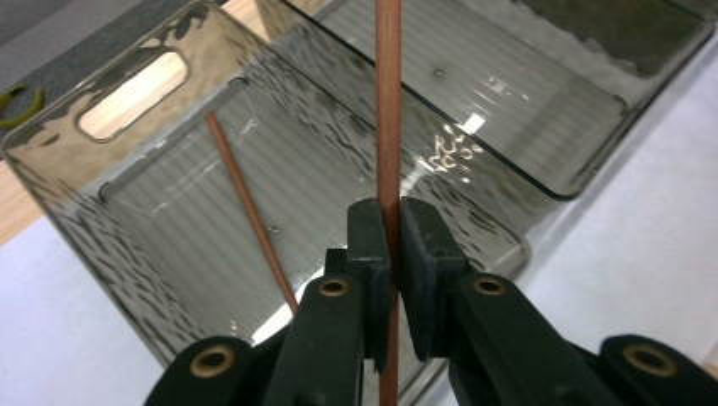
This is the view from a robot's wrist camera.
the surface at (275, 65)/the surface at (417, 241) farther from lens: the surface at (275, 65)
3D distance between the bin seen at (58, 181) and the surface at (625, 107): 41 centimeters
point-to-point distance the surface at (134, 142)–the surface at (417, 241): 28 centimeters
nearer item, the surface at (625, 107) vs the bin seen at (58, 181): the bin seen at (58, 181)
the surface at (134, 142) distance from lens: 28 centimeters
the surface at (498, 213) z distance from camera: 24 centimeters
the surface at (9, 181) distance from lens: 29 centimeters
